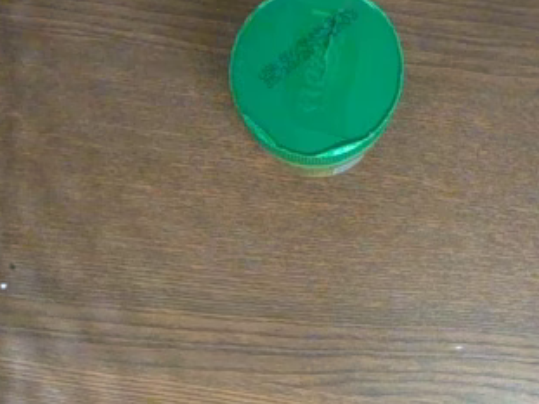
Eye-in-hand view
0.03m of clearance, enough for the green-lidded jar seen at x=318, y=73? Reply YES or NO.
NO
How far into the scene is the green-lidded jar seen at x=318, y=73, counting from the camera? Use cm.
Depth: 21.0cm.
